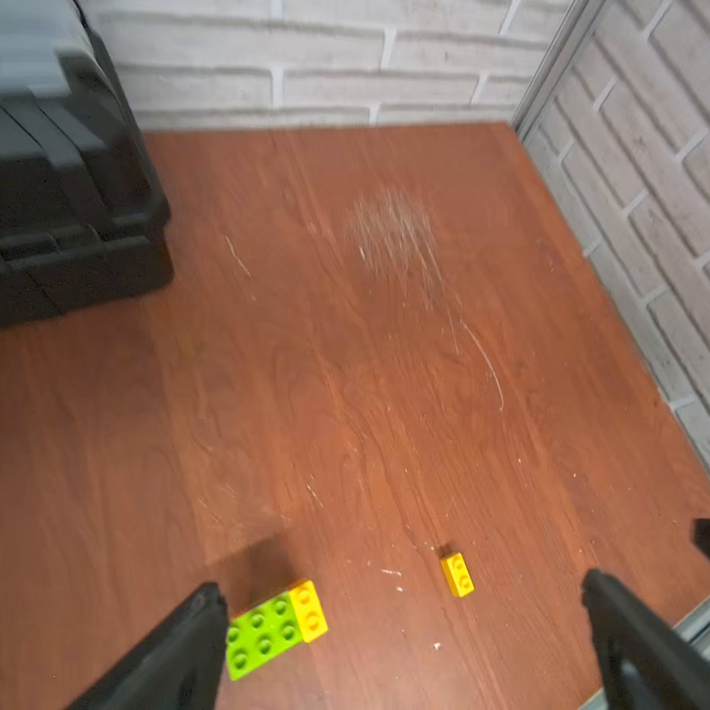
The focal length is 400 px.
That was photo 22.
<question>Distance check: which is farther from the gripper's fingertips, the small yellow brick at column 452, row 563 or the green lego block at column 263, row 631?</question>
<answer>The small yellow brick.</answer>
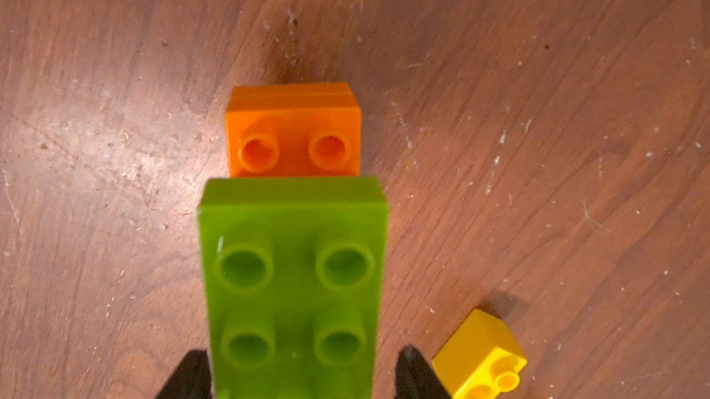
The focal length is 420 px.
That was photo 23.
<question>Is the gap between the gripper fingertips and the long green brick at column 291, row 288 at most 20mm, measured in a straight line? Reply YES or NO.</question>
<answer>NO.</answer>
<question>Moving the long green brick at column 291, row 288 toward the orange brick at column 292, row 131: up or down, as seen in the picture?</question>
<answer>Up.</answer>
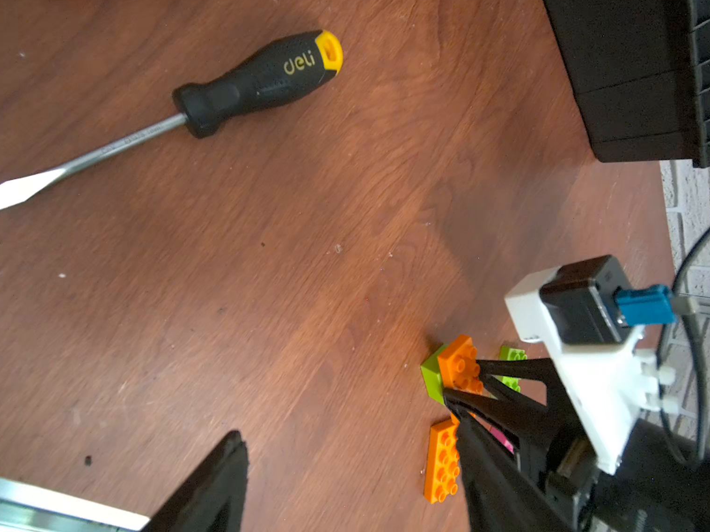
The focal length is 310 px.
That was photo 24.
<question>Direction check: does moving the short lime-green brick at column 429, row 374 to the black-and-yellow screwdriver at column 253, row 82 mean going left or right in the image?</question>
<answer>Left.</answer>
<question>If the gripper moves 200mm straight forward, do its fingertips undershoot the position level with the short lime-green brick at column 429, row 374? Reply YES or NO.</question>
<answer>NO.</answer>
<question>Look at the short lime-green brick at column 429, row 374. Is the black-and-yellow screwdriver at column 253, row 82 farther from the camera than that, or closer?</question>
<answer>Closer.</answer>
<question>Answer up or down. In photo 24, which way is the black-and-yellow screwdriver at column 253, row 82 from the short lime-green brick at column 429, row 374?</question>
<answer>Up.</answer>
